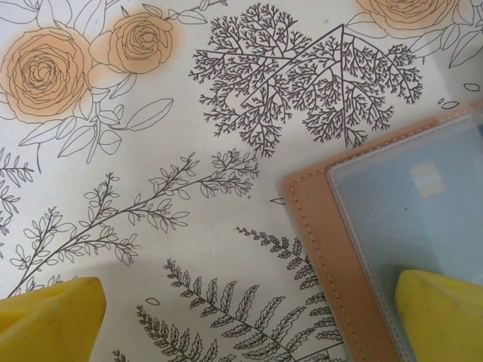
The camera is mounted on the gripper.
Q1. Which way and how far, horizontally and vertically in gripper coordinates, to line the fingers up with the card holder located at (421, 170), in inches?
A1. 2.4 inches to the right; 1.2 inches up

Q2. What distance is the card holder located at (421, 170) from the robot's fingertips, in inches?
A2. 2.9 inches

